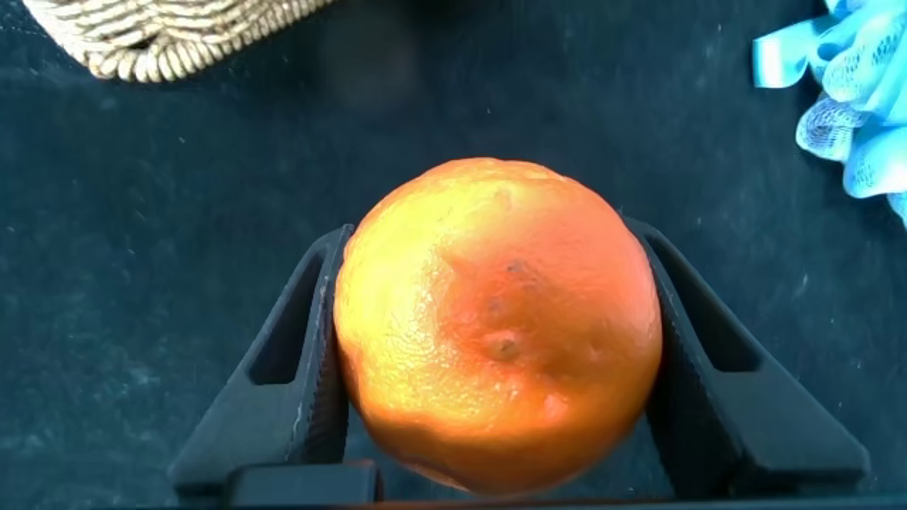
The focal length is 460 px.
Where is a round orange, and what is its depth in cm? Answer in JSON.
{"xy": [499, 318], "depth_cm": 7.4}
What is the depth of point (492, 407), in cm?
7.5
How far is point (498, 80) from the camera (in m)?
0.154
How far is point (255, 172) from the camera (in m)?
0.136
